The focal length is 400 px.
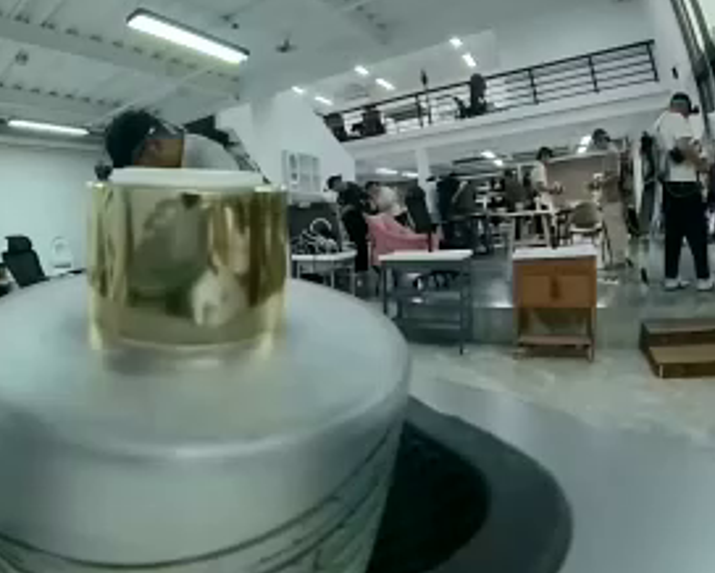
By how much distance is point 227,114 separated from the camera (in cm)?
431.0

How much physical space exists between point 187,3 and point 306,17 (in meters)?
1.041

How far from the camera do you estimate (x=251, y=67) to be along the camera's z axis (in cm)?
377.6

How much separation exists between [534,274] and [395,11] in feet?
7.799

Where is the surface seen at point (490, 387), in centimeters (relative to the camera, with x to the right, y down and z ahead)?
(84.6, 64.2, 272.6)

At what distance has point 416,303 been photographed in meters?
3.756

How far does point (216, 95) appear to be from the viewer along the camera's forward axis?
3966 mm

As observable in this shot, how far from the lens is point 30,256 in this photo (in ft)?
8.554

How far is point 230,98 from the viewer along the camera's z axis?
4.100m

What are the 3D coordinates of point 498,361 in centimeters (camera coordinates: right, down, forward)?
(102.9, 55.5, 315.1)

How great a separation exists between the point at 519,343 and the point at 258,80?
362.1 centimetres

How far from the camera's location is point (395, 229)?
4229 mm

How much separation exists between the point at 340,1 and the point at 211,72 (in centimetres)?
190.0

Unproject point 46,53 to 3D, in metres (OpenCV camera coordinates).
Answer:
(-2.763, -2.092, 2.431)

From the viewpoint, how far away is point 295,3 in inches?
103.61

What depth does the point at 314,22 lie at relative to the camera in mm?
2999
